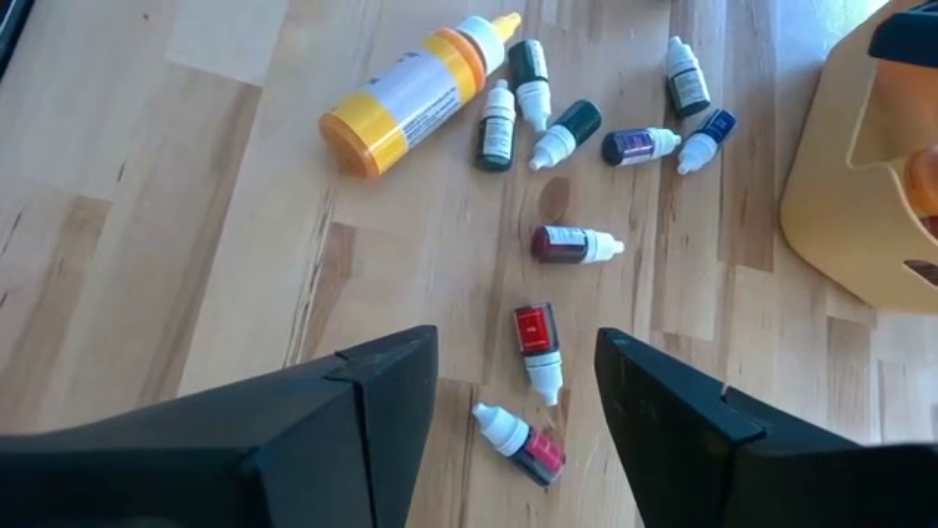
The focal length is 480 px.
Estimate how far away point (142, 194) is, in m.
0.203
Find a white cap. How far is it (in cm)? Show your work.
Position in the image: (506, 430)
Edge pixels: (479, 404), (521, 446)
Size in pixels = √((521 − 479)² + (446 − 404)²) = 59 px
True size ≈ 2.7 cm
Distance = focal length × true size ÷ size in pixels = 480 × 2.7 ÷ 59 = 22.0 cm
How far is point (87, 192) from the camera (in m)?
0.197
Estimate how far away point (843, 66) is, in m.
0.311
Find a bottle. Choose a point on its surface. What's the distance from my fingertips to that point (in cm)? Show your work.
Where the fingertips would meet: pixel (522, 347), depth ≈ 10.9 cm
Bottle: pixel (408, 100), depth ≈ 20.8 cm
Ahead = object depth − fingertip depth = 20.8 − 10.9 = 9.9 cm
Right of the fingertips ≈ -4.0 cm
Down from the fingertips ≈ -9.1 cm
Total distance = √(ahead² + right² + down²) = √(9.9² + (-4.0)² + (-9.1)²) = 14.0 cm
